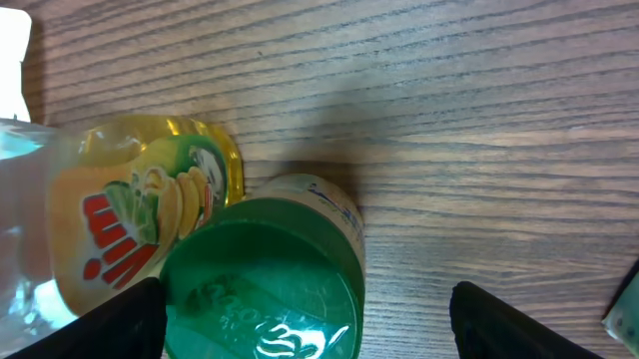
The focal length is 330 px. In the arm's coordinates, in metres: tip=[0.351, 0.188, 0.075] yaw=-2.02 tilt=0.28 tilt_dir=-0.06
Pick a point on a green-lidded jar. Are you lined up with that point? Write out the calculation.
Green-lidded jar: at (263, 274)
Spot straight below the gripper: (315, 296)
Error right in the image ~ -0.014 m
Error up in the image ~ 0.006 m
Image right, in the arm's axes = (cos(yaw), sin(yaw)) = (cos(-2.02), sin(-2.02)) = (-0.434, -0.901)
Image up, in the arm's axes = (-sin(yaw), cos(yaw)) = (0.901, -0.434)
Move = error right * image right + error up * image up = -0.014 * (-0.434, -0.901) + 0.006 * (0.901, -0.434) = (0.011, 0.010) m
New position = tip + move = (0.351, 0.188) + (0.011, 0.010) = (0.362, 0.198) m
Distance to move = sqrt(0.011**2 + 0.010**2) = 0.015 m
Lined up (within 0.02 m)? 0.015 < 0.02, so yes
